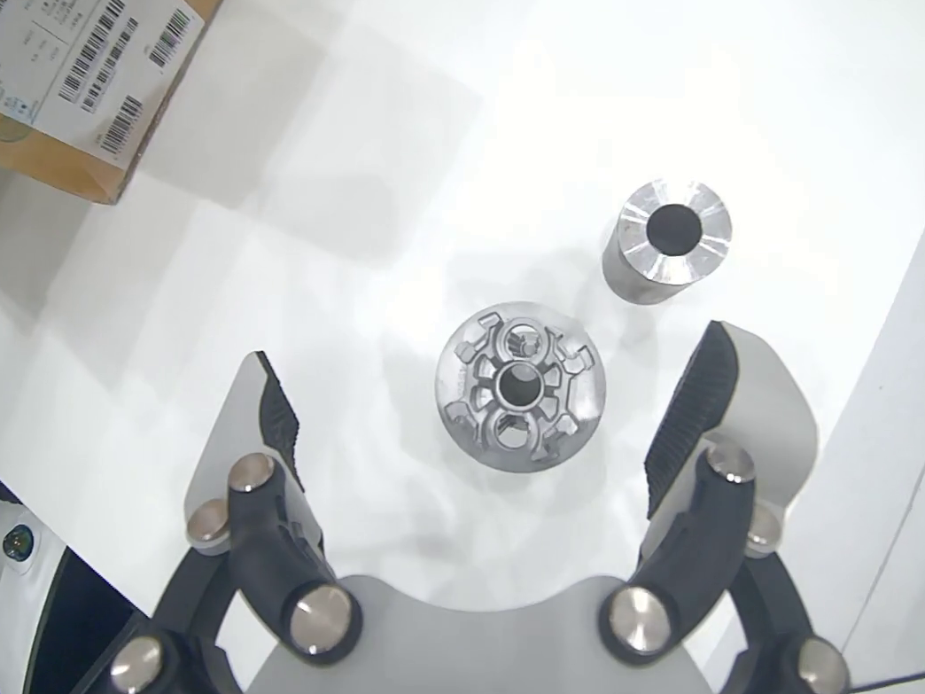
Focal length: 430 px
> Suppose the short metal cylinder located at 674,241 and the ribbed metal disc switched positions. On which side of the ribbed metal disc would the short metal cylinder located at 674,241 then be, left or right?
left
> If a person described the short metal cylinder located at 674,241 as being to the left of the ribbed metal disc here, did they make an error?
yes
